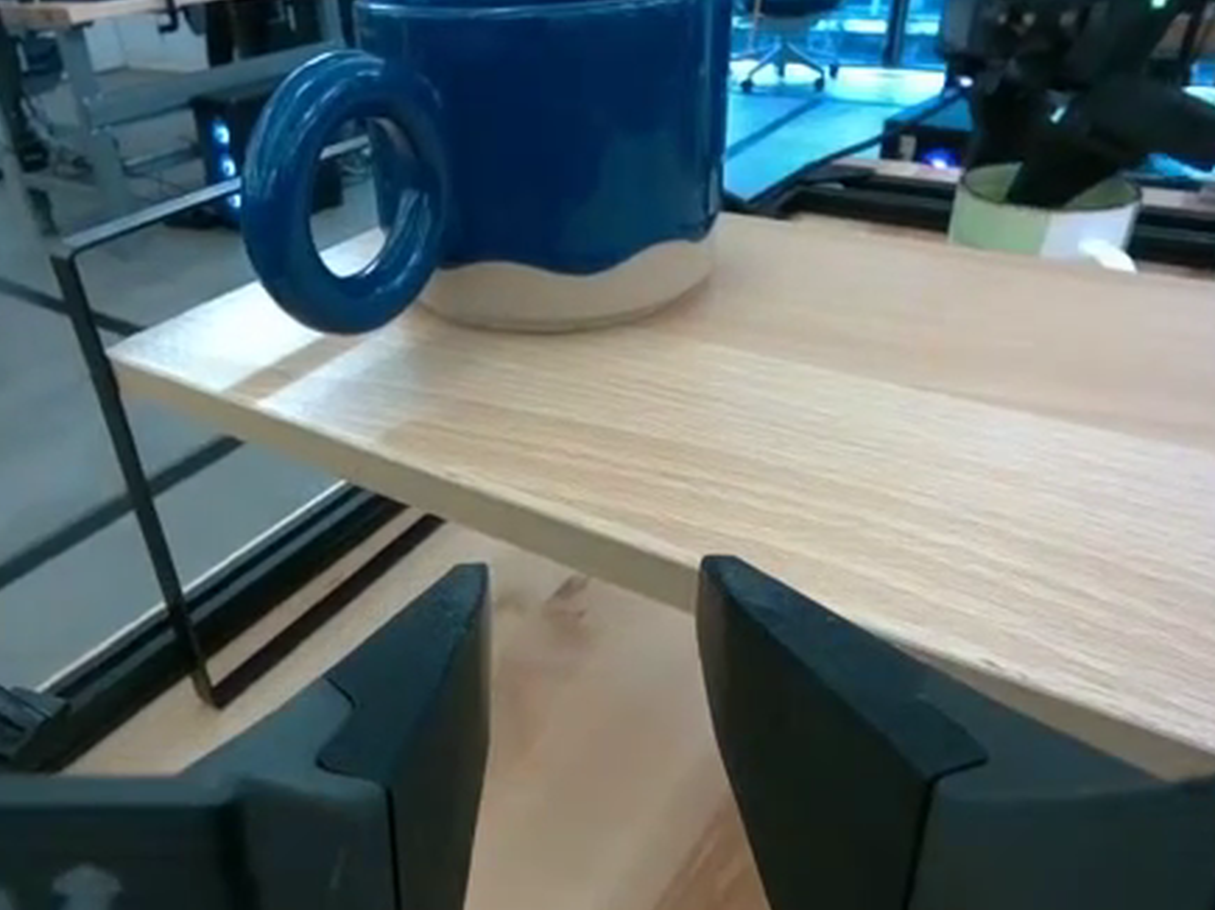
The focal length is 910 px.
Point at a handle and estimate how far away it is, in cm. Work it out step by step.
Location: (350, 85)
Edge pixels: (344, 51), (344, 333)
Apparent span = 333 - 51 = 282 px
True span ~ 6.8 cm
Distance = focal length * true span / apparent span = 910 * 6.8 / 282 = 21.9 cm
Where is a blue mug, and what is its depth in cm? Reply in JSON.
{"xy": [532, 85], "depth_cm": 22.5}
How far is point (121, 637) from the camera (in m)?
0.365
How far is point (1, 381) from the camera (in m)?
2.465
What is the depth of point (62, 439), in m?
2.186
